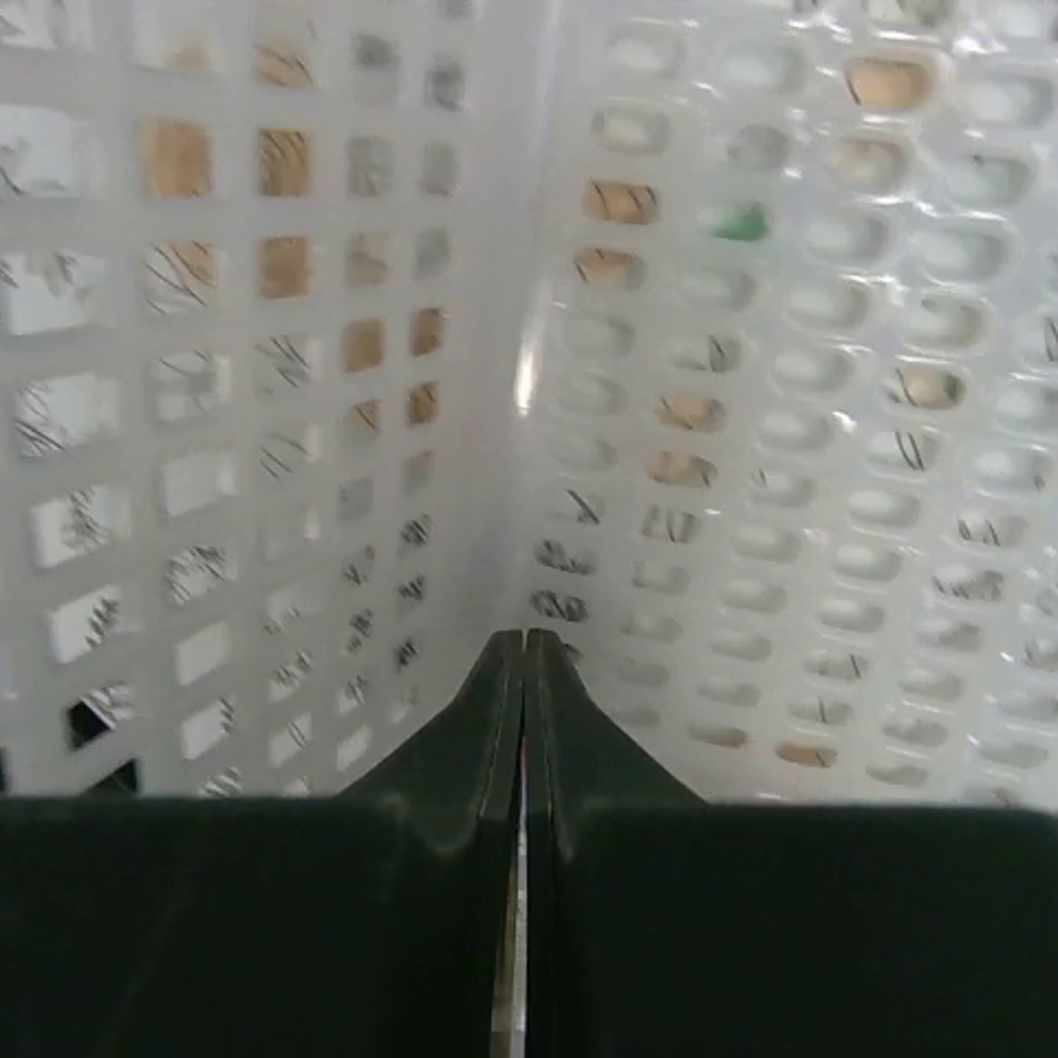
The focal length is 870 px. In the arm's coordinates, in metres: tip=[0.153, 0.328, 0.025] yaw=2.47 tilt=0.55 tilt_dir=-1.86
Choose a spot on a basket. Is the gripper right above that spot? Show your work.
Basket: pixel (821, 331)
Where the gripper would land: (541, 620)
Error right in the picture ~ 0.044 m
Error up in the picture ~ 0.054 m
Picture right, in the arm's axes = (cos(yaw), sin(yaw)) = (cos(2.47), sin(2.47)) = (-0.783, 0.622)
Picture up, in the arm's axes = (-sin(yaw), cos(yaw)) = (-0.622, -0.783)
Move = error right * picture right + error up * picture up = 0.044 * (-0.783, 0.622) + 0.054 * (-0.622, -0.783) = (-0.068, -0.015) m
Goal = tip + move = (0.153, 0.328) + (-0.068, -0.015) = (0.085, 0.313) m
Distance to move = sqrt((-0.068)**2 + (-0.015)**2) = 0.070 m
Lined up (within 0.02 m)? 0.070 >= 0.02, so no
